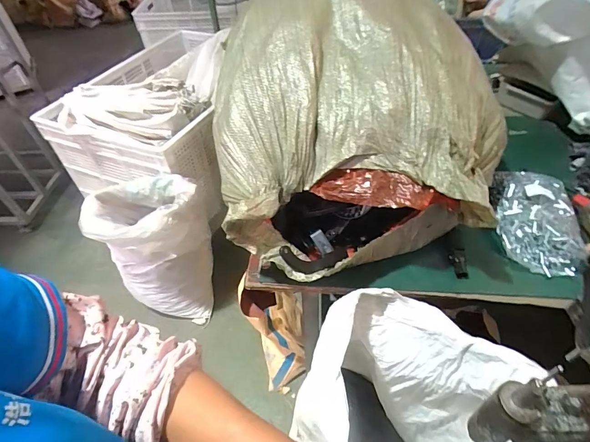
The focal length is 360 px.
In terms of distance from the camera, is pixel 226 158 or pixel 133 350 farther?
pixel 226 158

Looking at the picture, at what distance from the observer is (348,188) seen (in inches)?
22.14

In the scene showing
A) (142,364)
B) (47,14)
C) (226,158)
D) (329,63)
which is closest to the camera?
(142,364)

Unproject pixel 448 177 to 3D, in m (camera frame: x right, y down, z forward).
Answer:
(0.207, -0.059, 0.485)

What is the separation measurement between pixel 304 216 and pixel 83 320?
406mm

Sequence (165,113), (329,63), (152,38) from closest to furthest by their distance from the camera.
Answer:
(329,63) → (165,113) → (152,38)

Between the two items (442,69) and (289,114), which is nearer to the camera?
(442,69)

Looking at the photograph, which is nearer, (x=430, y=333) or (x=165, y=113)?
(x=430, y=333)

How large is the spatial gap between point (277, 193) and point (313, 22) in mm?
253

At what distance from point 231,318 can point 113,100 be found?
35.26 inches

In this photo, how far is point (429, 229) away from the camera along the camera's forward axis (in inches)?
24.26

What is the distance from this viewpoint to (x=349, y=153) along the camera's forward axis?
53.9 centimetres

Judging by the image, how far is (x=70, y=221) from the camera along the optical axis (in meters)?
1.527

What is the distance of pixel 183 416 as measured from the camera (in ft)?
0.879

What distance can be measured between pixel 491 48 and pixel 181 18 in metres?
1.036

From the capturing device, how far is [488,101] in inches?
20.86

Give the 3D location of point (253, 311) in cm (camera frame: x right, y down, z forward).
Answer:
(-13.0, 28.4, 112.5)

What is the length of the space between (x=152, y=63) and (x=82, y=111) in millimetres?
459

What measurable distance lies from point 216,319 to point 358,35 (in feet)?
4.062

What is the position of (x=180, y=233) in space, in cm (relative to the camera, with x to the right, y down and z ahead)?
(-33.9, 3.7, 106.9)

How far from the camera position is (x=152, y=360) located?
0.283 metres

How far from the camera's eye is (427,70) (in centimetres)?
49.2

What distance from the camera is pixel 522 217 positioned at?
593mm
